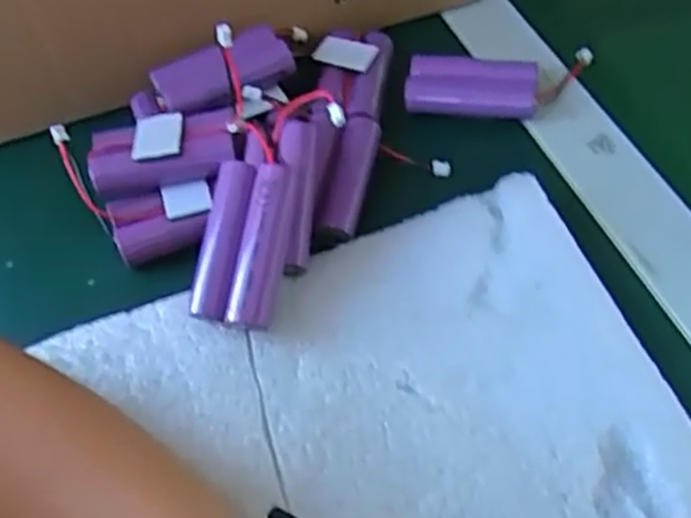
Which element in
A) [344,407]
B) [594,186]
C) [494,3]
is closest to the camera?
[344,407]

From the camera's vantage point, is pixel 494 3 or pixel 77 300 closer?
pixel 77 300

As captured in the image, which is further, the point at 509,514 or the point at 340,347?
the point at 340,347

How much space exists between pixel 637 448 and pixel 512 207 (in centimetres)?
11.7

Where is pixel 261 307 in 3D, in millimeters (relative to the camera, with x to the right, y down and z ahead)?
(-33, 19, 315)

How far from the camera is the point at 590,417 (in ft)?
0.95

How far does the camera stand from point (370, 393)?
306 mm

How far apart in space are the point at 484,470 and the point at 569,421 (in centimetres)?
3.7

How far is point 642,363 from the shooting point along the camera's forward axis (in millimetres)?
299

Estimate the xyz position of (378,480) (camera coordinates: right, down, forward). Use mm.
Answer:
(12, 80, 287)

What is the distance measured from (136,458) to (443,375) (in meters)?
0.12

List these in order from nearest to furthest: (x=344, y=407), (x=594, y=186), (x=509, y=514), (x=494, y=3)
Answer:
(x=509, y=514), (x=344, y=407), (x=594, y=186), (x=494, y=3)

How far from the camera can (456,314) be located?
0.32 m

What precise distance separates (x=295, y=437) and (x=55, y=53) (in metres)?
0.25

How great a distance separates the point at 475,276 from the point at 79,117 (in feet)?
0.80

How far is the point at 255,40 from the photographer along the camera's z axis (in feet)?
1.33

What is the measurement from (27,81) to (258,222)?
18.1 centimetres

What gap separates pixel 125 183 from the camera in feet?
1.21

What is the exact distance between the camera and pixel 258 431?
0.30 metres

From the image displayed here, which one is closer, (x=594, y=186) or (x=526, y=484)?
(x=526, y=484)

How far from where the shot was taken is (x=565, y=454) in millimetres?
283

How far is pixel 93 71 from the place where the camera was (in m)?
0.43

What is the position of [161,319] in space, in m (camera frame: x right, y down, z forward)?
(-0.077, 0.025, 0.339)
